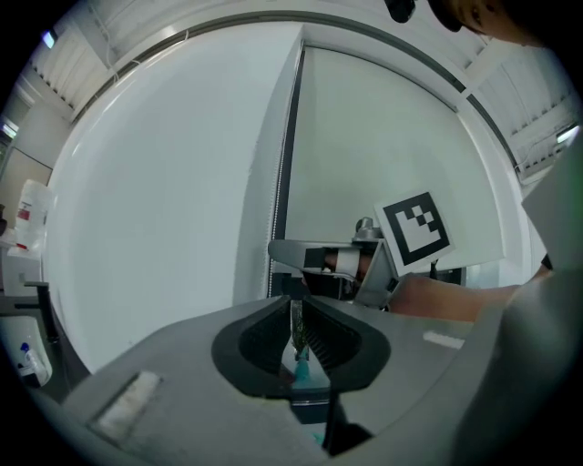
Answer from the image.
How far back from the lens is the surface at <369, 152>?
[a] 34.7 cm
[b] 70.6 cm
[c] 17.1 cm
a
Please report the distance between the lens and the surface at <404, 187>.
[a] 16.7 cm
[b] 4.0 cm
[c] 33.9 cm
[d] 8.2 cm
c
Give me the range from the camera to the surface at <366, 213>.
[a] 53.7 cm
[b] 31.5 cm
b
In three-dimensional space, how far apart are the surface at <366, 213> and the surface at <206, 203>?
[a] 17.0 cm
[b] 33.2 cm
b
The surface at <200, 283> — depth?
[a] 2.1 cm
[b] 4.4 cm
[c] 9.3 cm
c
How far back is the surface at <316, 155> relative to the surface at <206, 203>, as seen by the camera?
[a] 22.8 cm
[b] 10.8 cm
a
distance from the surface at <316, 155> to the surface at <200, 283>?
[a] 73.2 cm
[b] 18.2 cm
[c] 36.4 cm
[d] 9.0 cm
c
